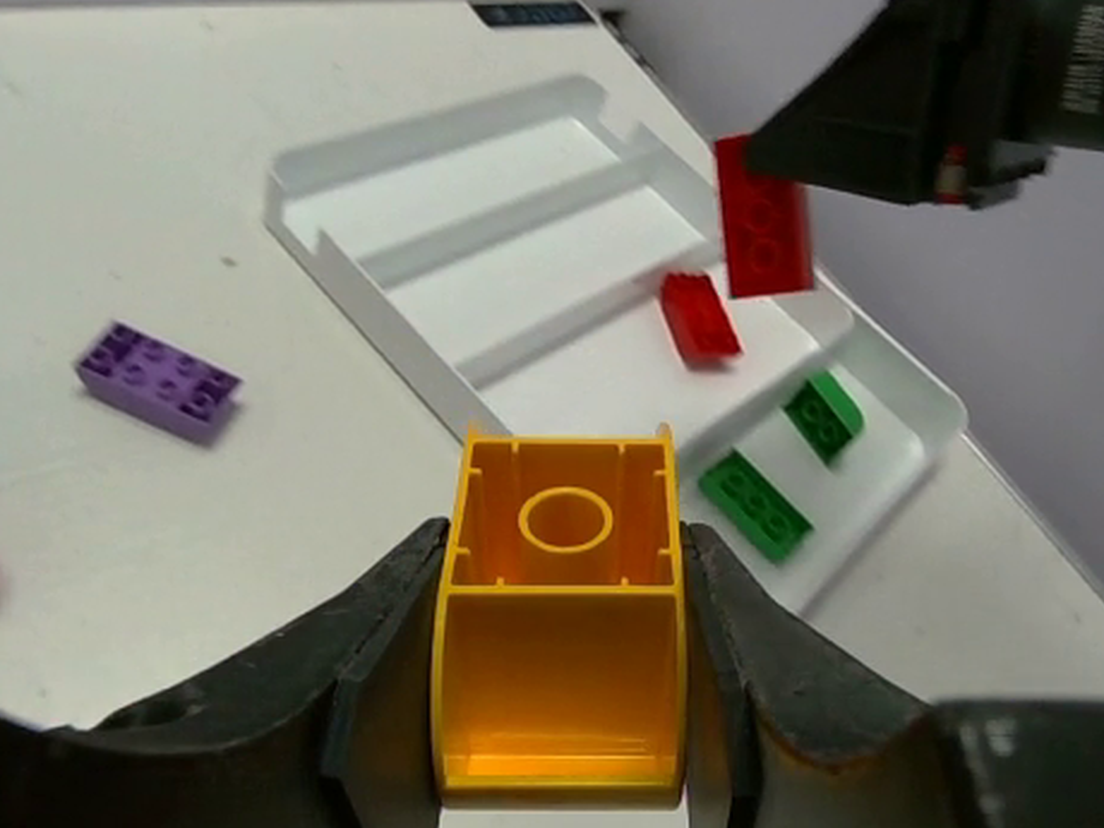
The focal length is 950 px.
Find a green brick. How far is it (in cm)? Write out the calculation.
Location: (735, 488)
Edges: (712, 465), (795, 548)
Span in the image = sqrt((795 - 712)**2 + (548 - 465)**2) = 117 px
Actual span ~ 6.4 cm
Distance from the camera = focal length * actual span / span in the image = 950 * 6.4 / 117 = 52.0 cm
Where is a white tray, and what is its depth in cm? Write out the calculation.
Location: (495, 238)
Edges: (374, 130), (860, 544)
Span in the image = sqrt((860 - 374)**2 + (544 - 130)**2) = 638 px
Actual span ~ 37.3 cm
Distance from the camera = focal length * actual span / span in the image = 950 * 37.3 / 638 = 55.5 cm
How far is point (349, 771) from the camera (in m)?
0.08
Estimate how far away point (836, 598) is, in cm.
51.5
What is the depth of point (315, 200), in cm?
54.3
